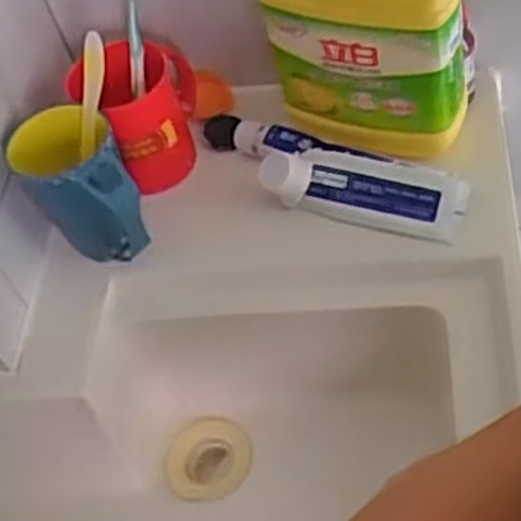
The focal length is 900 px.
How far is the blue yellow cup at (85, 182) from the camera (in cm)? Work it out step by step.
Edges: (46, 108), (116, 261)
True size ≈ 12.6 cm
Size in pixels = √((116 - 46)² + (261 - 108)²) = 168 px
Depth = focal length · true size / size in pixels = 900 · 12.6 / 168 = 67.5 cm
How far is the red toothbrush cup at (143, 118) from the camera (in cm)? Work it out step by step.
Edges: (145, 41), (144, 195)
True size ≈ 12.5 cm
Size in pixels = √((145 - 144)² + (195 - 41)²) = 154 px
Depth = focal length · true size / size in pixels = 900 · 12.5 / 154 = 73.1 cm
